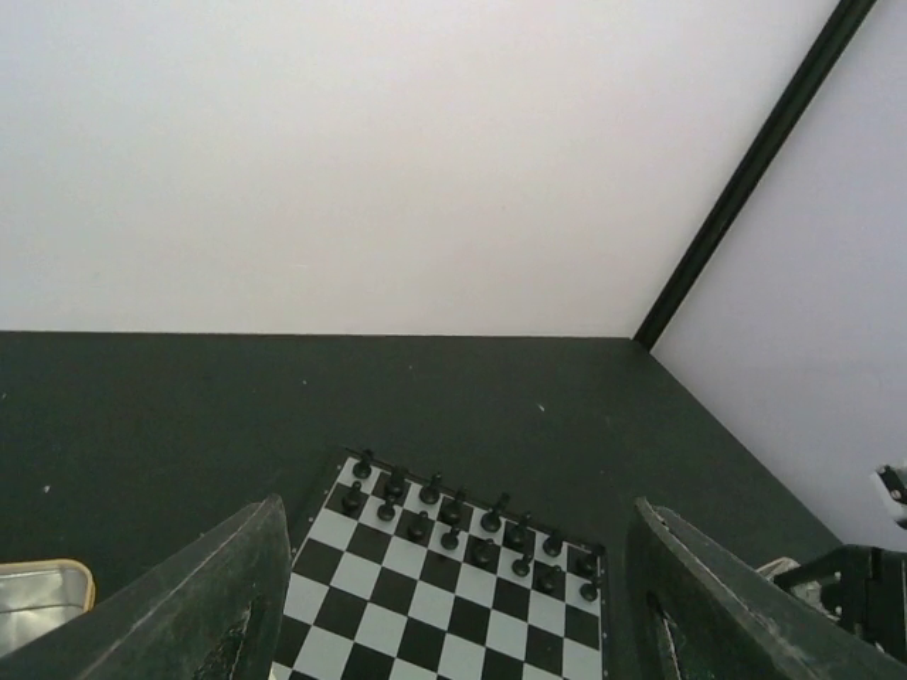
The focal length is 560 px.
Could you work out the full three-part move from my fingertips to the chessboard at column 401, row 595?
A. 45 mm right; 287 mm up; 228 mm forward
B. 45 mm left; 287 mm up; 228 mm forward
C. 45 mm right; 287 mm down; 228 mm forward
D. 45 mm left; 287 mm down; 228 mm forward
D
